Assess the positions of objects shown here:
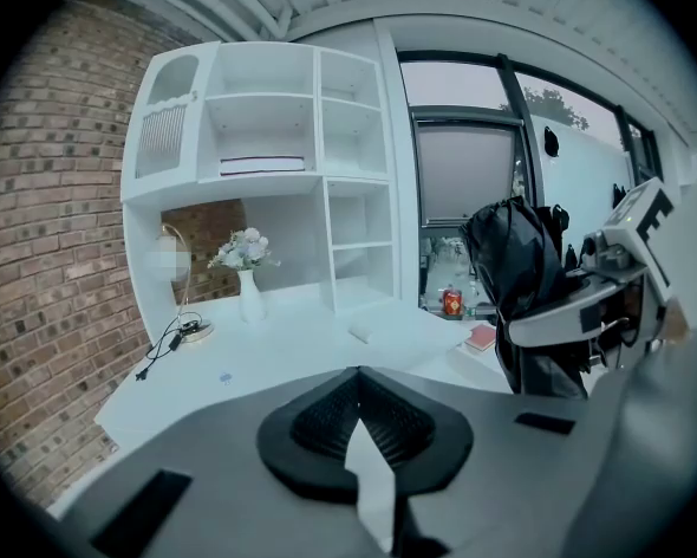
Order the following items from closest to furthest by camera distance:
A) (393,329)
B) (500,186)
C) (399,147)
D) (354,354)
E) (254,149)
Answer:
1. (354,354)
2. (393,329)
3. (254,149)
4. (399,147)
5. (500,186)

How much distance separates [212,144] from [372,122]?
66.5cm

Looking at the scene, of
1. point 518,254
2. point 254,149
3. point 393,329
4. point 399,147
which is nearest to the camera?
point 518,254

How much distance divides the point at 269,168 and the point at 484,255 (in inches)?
23.91

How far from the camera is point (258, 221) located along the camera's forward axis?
3.619 ft

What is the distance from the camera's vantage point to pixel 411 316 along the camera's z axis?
59.8cm

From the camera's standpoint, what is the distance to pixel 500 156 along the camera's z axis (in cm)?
90.2

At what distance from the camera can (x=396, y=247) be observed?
0.71m

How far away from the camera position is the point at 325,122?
623 mm

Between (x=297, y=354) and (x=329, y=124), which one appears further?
(x=329, y=124)

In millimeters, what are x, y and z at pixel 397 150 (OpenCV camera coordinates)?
(238, -634, 748)

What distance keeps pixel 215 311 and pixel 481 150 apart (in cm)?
188.8

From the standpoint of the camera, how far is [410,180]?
0.80 meters

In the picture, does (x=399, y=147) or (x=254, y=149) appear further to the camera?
(x=399, y=147)

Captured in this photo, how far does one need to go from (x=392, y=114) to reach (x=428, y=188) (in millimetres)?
553

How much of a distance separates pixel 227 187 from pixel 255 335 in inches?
20.11

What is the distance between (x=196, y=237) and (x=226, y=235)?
204 millimetres

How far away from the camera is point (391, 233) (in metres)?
0.69

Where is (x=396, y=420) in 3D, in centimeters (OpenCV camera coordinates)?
(2.2, 6.5, 6.8)

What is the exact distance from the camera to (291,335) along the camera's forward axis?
0.54 m

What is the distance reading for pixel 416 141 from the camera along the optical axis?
0.97m

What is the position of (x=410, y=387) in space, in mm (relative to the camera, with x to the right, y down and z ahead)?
(31, 55, 79)
